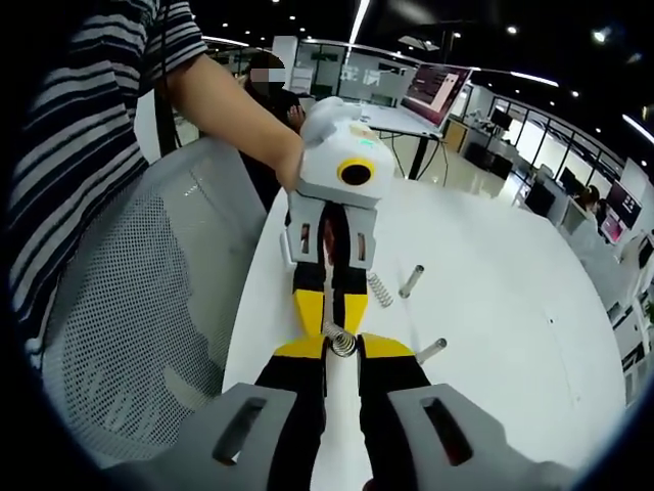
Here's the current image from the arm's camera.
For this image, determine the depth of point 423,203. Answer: The camera is 511 millimeters from point 423,203.
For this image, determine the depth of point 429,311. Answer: The camera is 277 millimeters from point 429,311.
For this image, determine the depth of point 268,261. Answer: The camera is 307 millimeters from point 268,261.
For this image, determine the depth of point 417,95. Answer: The camera is 630 millimeters from point 417,95.
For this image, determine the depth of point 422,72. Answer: The camera is 598 millimeters from point 422,72.
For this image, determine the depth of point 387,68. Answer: The camera is 3826 millimeters from point 387,68.
